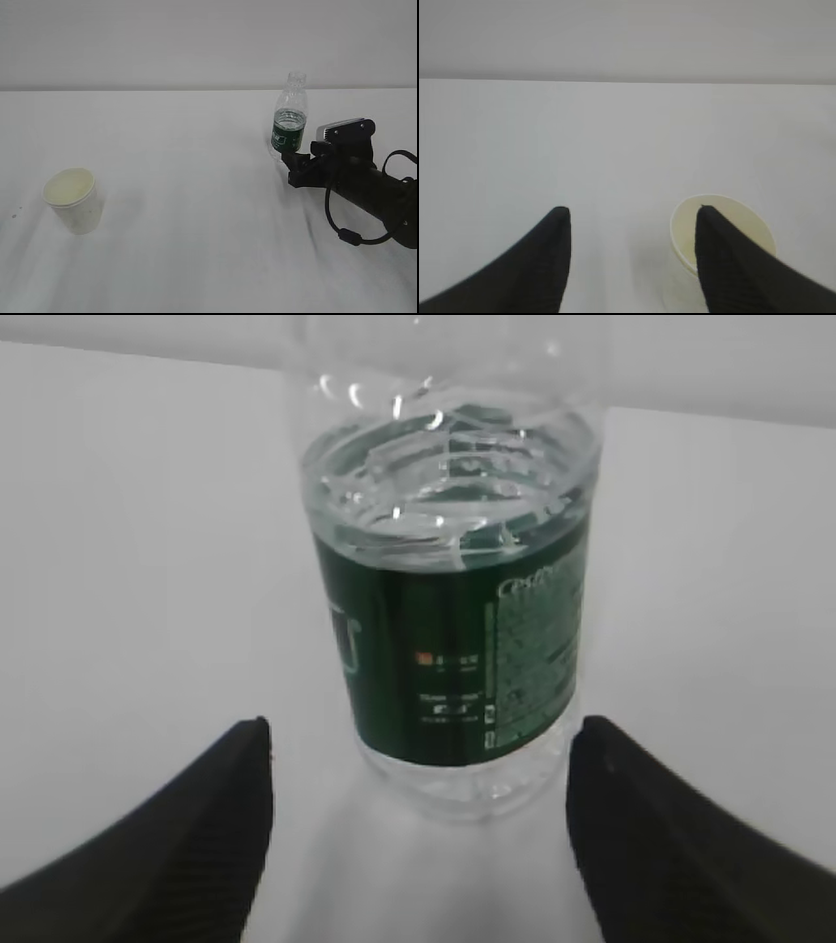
Note to self: check how much farther the surface at (189, 554) is from the camera than the bottle at pixel (451, 616). Reply in plain English.
=> The difference in camera distance, the surface at (189, 554) minus the bottle at pixel (451, 616), is 14.5 centimeters.
Note to self: check how much farther the surface at (812, 474) is from the camera than the surface at (198, 881). Reply in plain English.
=> The difference in camera distance, the surface at (812, 474) minus the surface at (198, 881), is 20.6 centimeters.
Note to self: check how much farther the surface at (731, 579) is from the camera than the surface at (534, 718). Reply in plain English.
=> The difference in camera distance, the surface at (731, 579) minus the surface at (534, 718), is 8.9 centimeters.
Camera distance of the surface at (224, 568)? Reply in plain English.
=> The distance from the camera to the surface at (224, 568) is 25.9 centimeters.
Work out how far the surface at (126, 621) is from the camera's viewpoint. Reply in plain English.
=> The range from the camera to the surface at (126, 621) is 23.6 centimeters.
